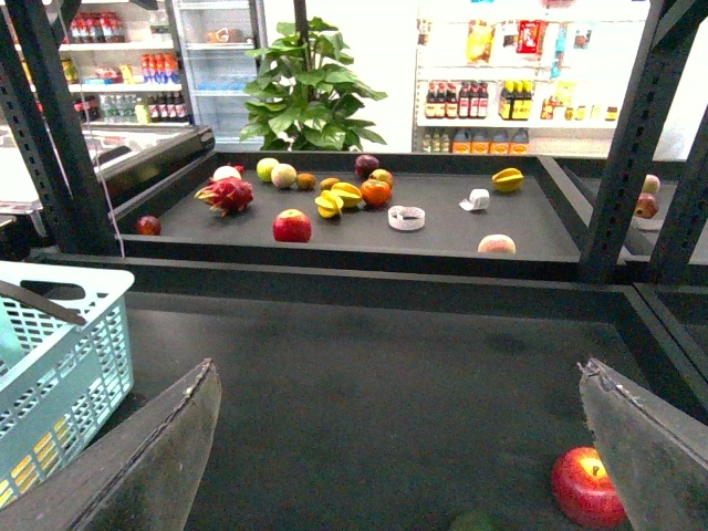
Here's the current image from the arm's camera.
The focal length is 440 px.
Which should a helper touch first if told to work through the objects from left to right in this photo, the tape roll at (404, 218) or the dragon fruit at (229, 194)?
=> the dragon fruit
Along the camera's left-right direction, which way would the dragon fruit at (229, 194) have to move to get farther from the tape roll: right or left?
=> left
